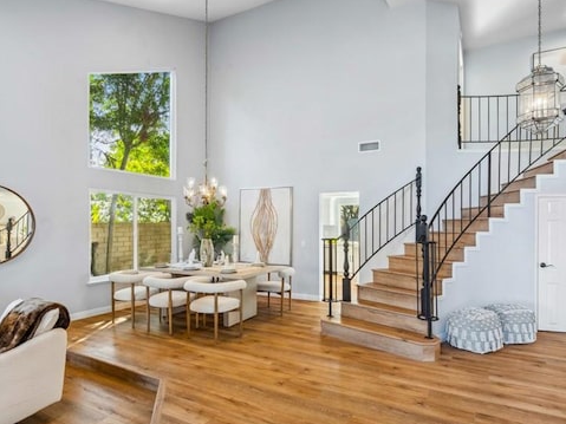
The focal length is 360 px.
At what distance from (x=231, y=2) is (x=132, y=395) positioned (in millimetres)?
7132

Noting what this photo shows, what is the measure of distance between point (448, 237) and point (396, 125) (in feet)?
6.90

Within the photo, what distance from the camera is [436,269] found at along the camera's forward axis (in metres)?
4.56

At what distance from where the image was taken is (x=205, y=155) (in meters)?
8.12

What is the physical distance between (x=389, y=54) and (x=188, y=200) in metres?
4.20

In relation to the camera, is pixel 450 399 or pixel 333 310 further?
pixel 333 310

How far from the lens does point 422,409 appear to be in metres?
2.81

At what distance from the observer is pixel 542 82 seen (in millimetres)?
3906

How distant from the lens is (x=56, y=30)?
5703 millimetres

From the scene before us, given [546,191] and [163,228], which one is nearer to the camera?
[546,191]

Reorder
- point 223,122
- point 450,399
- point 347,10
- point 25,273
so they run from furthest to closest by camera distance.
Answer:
1. point 223,122
2. point 347,10
3. point 25,273
4. point 450,399

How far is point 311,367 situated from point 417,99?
4.59 m

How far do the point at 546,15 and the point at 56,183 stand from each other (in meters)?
8.51

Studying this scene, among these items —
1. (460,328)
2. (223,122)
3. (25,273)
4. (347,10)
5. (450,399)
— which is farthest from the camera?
(223,122)

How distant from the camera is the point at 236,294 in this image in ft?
17.5

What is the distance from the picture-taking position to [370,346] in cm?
422

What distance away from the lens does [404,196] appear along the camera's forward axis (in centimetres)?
606

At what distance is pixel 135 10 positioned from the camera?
673 centimetres

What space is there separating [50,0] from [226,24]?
137 inches

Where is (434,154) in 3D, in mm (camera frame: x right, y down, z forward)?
(2522, -958, 5913)

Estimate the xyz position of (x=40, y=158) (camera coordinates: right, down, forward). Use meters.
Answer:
(-3.52, -0.77, 5.50)

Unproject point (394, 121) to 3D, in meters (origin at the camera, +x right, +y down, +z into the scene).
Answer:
(1.93, -1.56, 6.19)

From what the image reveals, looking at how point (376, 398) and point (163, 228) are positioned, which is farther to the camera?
point (163, 228)
